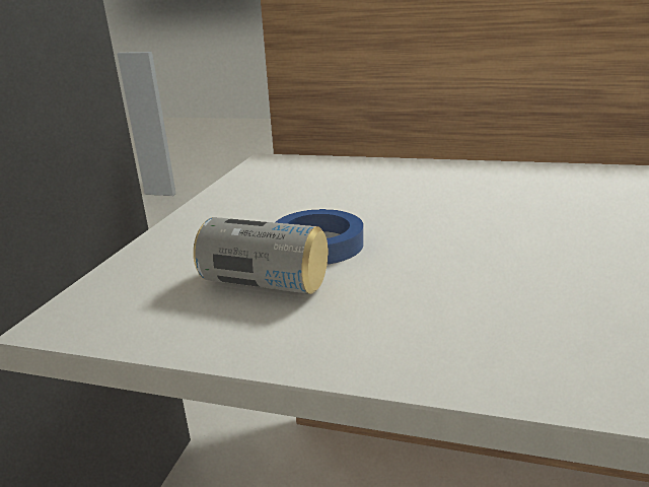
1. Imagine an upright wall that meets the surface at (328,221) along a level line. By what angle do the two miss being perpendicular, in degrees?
90
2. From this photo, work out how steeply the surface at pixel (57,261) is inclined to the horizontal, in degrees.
90
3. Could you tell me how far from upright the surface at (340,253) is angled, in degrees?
0
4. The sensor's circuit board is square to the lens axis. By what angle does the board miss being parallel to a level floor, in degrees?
65
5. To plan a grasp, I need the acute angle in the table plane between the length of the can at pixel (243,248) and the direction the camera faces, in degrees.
70
